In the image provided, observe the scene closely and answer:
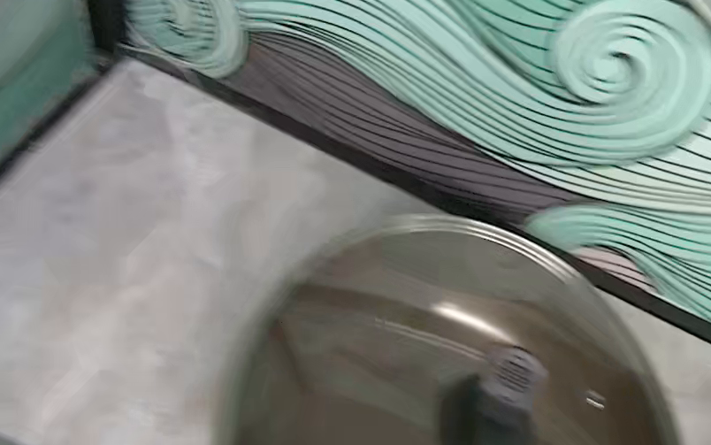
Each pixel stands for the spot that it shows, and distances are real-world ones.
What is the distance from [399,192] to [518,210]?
12.8 centimetres

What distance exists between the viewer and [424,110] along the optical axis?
56.3 cm

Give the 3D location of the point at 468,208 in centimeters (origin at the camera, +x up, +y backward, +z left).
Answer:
(1.4, -62.0, -12.2)

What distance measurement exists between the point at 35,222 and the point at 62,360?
0.11m

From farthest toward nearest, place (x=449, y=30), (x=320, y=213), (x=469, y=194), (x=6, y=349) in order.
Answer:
1. (x=469, y=194)
2. (x=320, y=213)
3. (x=449, y=30)
4. (x=6, y=349)

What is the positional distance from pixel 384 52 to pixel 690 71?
10.16 inches

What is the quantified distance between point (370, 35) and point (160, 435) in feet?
1.12

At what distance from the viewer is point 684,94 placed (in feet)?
1.48

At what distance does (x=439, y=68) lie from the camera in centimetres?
52.6

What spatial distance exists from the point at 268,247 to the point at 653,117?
343mm

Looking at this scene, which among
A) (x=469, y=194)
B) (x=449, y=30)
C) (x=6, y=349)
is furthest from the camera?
(x=469, y=194)

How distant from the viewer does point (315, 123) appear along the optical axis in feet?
2.05

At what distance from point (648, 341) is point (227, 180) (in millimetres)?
417

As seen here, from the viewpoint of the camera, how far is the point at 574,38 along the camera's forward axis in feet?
1.50

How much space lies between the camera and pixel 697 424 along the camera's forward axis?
51.0 cm

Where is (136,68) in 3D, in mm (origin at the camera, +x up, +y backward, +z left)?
(139, -597, 205)

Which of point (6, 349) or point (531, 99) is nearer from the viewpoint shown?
point (6, 349)

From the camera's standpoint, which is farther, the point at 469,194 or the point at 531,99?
the point at 469,194

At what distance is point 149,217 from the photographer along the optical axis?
514 millimetres

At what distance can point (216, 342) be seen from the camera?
467mm

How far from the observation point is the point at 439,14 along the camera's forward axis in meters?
0.49

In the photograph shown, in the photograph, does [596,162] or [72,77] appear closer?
[596,162]

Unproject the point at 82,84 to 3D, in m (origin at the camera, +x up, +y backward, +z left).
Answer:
(0.122, -0.591, 0.251)
